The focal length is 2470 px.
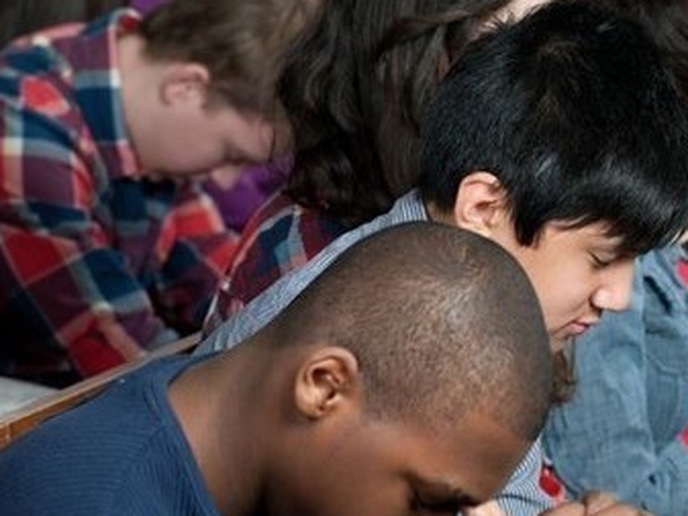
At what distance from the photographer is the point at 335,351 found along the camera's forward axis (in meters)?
1.80

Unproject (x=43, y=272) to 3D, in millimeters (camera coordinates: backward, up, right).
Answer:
(-3480, -20, -418)

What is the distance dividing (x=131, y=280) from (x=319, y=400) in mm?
1748

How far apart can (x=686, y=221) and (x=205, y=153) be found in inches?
57.6

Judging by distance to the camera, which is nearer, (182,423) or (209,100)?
(182,423)

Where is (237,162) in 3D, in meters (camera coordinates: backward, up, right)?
(-3.66, 0.14, -0.16)

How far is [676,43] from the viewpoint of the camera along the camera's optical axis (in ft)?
8.84

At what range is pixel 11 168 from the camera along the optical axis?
347 cm

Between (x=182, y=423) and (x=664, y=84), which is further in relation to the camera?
(x=664, y=84)

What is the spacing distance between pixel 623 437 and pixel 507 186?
0.47 m

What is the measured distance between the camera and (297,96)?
2.57m

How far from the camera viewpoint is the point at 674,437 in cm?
276

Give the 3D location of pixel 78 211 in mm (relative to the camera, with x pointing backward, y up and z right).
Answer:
(-3485, 66, -370)

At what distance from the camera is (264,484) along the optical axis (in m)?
1.86

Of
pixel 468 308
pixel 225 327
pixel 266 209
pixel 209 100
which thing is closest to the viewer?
pixel 468 308

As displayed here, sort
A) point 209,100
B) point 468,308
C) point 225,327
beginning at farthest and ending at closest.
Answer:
point 209,100
point 225,327
point 468,308

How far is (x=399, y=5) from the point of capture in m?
2.52

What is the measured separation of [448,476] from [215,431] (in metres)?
0.19

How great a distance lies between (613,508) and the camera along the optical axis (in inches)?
82.6

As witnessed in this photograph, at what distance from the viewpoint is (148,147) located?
360cm

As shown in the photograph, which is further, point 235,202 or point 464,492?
point 235,202

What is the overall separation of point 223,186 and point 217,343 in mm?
1915

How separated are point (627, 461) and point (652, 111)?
50 centimetres
